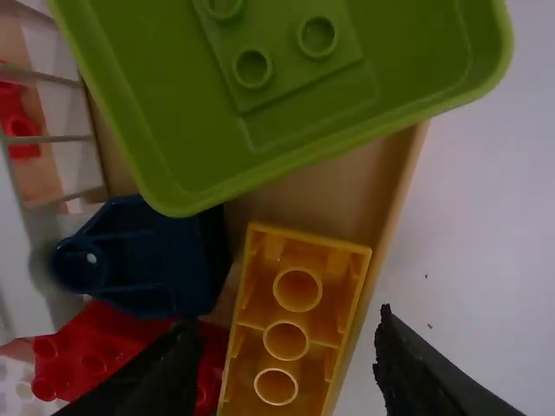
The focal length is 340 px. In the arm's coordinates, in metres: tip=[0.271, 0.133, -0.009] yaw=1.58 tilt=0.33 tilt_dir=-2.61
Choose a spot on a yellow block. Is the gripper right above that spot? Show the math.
Yellow block: at (298, 328)
Where the gripper would land: (286, 334)
Offset right in the picture ≈ 0.004 m
Offset up in the picture ≈ 0.004 m
Picture right, in the arm's axes = (cos(yaw), sin(yaw)) = (cos(1.58), sin(1.58)) = (-0.009, 1.000)
Picture up, in the arm's axes = (-sin(yaw), cos(yaw)) = (-1.000, -0.009)
Move = offset right × picture right + offset up × picture up = 0.004 × (-0.009, 1.000) + 0.004 × (-1.000, -0.009) = (-0.004, 0.004) m
Target = tip + move = (0.271, 0.133) + (-0.004, 0.004) = (0.267, 0.137) m
Distance to move = √((-0.004)² + 0.004²) = 0.006 m
Lined up (within 0.02 m)? 0.006 < 0.02, so yes
